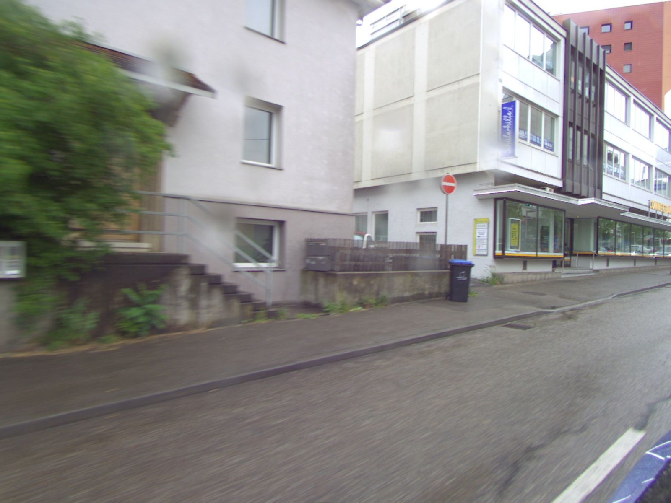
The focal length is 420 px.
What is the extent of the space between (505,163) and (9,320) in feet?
51.0

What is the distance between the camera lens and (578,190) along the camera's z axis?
19863 millimetres

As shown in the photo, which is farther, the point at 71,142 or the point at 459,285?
the point at 459,285

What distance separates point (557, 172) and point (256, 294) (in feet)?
51.6

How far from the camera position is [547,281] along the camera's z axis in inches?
646

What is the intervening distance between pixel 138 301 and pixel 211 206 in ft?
9.48

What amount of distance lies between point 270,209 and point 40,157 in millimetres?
4900

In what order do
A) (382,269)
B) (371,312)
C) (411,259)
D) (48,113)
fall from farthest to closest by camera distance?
(411,259) > (382,269) > (371,312) > (48,113)

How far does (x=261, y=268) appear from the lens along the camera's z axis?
9196 millimetres

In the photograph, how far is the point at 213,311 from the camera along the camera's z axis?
23.1 feet

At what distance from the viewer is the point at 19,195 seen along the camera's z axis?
3.90m

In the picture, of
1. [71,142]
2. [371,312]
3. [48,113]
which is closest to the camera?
[48,113]

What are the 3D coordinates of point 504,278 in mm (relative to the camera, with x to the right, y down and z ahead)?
(6280, 962, 15675)

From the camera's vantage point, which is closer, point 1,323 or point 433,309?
point 1,323

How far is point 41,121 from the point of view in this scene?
4955mm

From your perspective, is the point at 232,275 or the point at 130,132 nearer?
the point at 130,132

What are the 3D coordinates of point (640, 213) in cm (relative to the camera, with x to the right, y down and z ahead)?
(1708, -204, 2374)

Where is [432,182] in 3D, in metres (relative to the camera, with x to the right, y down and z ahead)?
(4.24, -2.90, 18.32)

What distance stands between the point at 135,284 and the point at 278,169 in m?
4.36

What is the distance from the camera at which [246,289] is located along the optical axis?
9.00 m

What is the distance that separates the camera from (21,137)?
13.4 ft

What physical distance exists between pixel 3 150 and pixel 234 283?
5.41 m

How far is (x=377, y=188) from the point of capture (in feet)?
68.4
